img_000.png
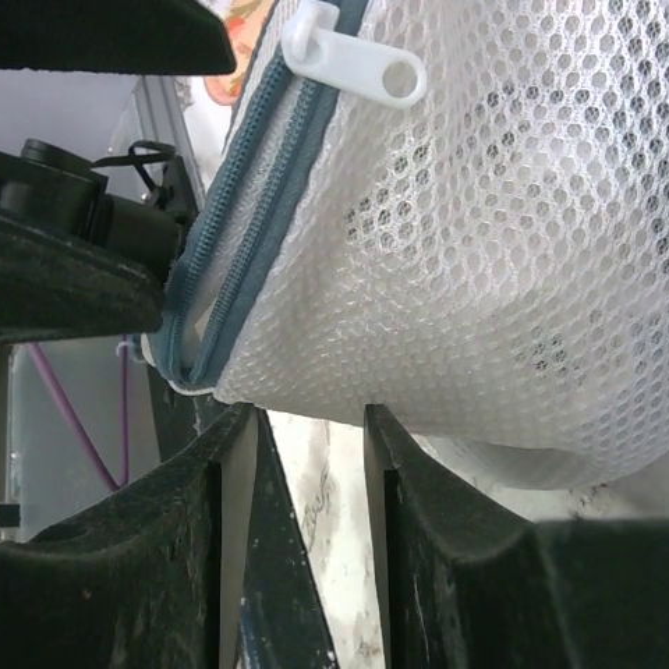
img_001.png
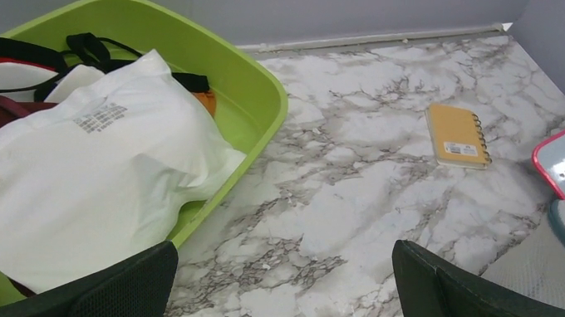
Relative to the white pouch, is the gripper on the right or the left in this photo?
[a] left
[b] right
b
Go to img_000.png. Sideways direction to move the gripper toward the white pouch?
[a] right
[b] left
a
